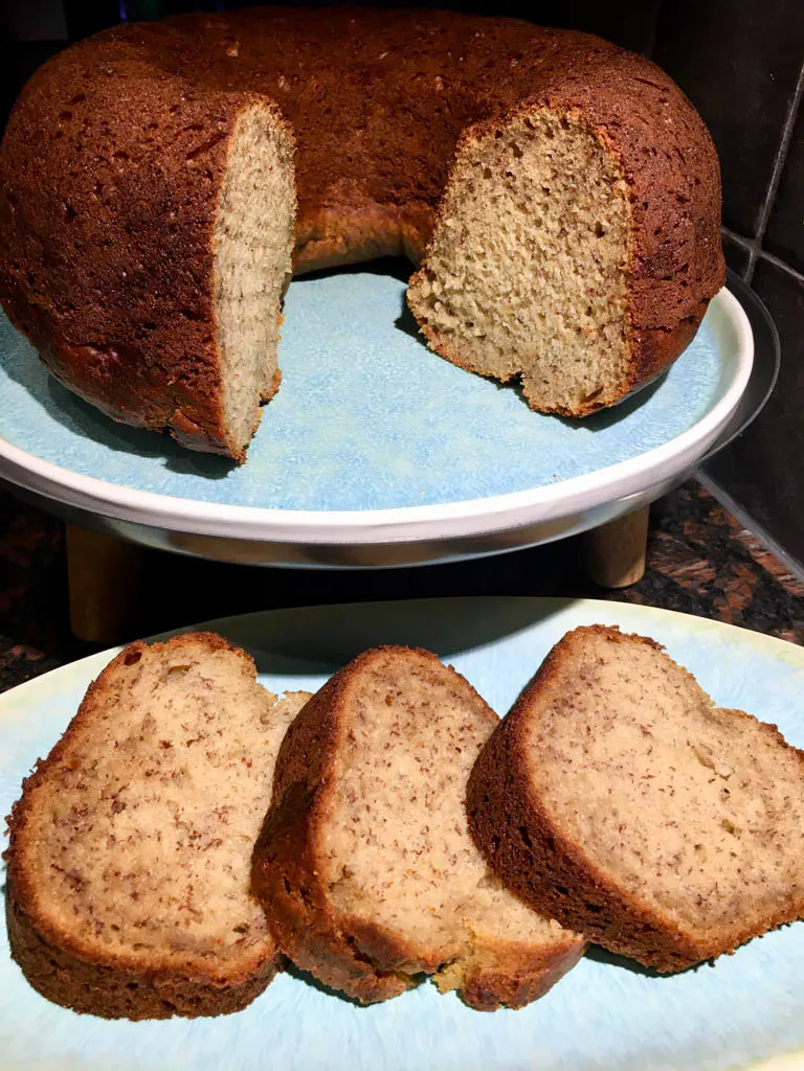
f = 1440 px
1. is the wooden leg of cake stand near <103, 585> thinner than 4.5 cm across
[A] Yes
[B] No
[A]
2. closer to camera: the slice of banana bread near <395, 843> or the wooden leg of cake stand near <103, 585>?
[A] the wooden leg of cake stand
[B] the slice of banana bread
[B]
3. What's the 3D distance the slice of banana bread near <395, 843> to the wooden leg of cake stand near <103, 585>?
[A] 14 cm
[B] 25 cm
[A]
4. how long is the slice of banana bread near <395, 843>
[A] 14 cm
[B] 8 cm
[B]
